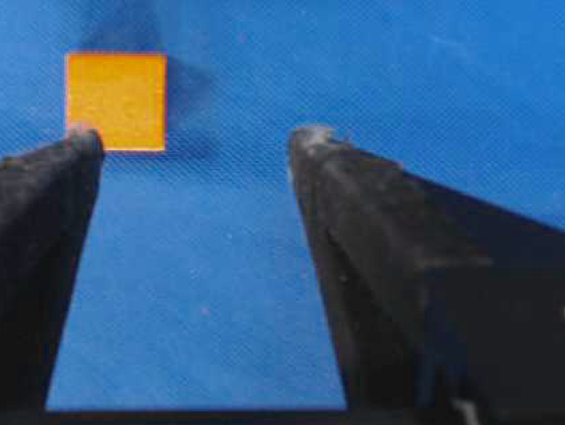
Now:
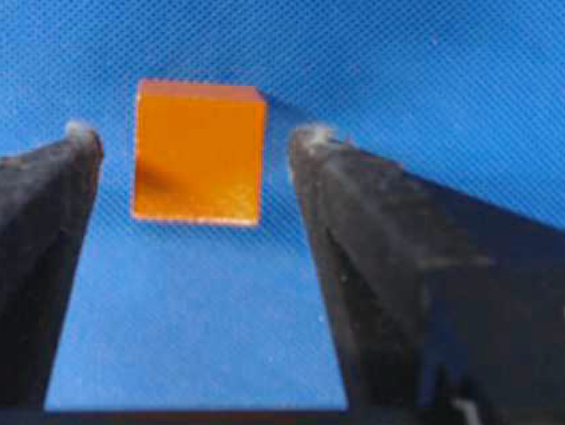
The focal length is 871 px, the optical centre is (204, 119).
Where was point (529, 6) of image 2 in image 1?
out of view
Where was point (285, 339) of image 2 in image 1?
[201, 256]
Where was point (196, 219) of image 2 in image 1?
[113, 147]
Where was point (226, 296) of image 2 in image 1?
[152, 222]
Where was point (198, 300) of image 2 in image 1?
[130, 227]
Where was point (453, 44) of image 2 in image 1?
[318, 13]
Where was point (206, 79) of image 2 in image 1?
[127, 49]
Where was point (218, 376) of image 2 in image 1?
[149, 288]
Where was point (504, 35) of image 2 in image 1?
[358, 4]
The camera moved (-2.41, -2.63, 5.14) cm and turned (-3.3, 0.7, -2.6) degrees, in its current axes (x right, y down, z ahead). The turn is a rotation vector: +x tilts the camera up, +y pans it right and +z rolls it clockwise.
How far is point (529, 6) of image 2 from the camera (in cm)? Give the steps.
Same point in image 1: out of view, so can't triangulate
Estimated depth ≈ 19.2 cm
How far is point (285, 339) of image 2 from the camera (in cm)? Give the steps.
Same point in image 1: (201, 256)
Lens distortion: small
Without the rotation = (201, 256) rotated by (3.3, -0.7, 2.6) degrees = (185, 205)
Shift in y = 205 − 339 = -134 px
Pixels from centre = 205 − 119 = 86 px
Depth = (focal length × move down − pixels from centre × move ahead) / shift = (871 × (-2.63) − 86 × 5.14) / (-134) = (-2290.73 − 442.04) / (-134) = -2732.77 / (-134) = 20.4 cm
